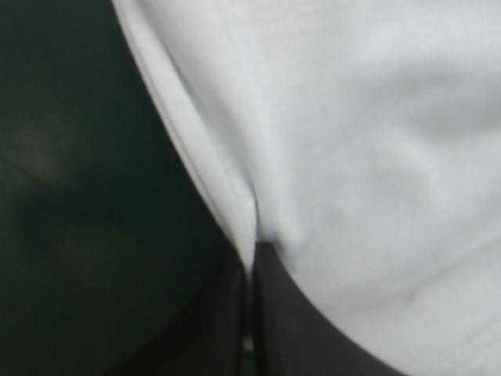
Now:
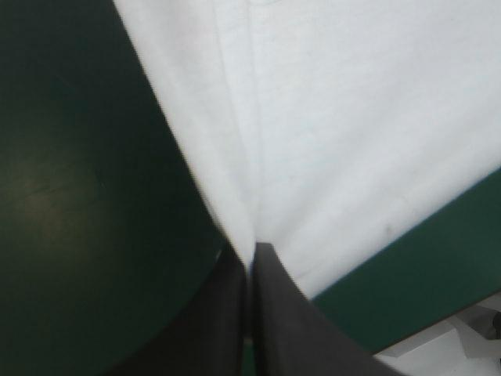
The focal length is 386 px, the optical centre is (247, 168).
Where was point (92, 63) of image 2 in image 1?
[64, 138]
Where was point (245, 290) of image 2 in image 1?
on the gripper
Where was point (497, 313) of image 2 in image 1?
out of view
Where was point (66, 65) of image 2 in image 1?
[18, 146]
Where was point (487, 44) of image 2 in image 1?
out of view
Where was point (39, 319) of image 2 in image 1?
out of view
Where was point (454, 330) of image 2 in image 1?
out of view
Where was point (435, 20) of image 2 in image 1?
out of view
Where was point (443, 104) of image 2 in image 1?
out of view
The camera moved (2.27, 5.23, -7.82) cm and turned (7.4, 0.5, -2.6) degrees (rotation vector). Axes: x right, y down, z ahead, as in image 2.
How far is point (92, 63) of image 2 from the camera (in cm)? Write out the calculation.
Same point in image 1: (64, 138)
Lens distortion: small
Without the rotation = (64, 138) rotated by (-7.4, -0.5, 2.6) degrees = (61, 180)
Parallax in y = 180 - 63 = 117 px
Pixels from centre = 180 - 168 = 12 px
Depth = (focal length * move down - pixels from centre * move ahead) / parallax = (386 * 5.23 - 12 * (-7.82)) / 117 = (2018.78 - (-93.84)) / 117 = 2112.62 / 117 = 18.1 cm
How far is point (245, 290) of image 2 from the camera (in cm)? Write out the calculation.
Same point in image 1: it moves with the camera, so can't triangulate
Depth: about 10.2 cm
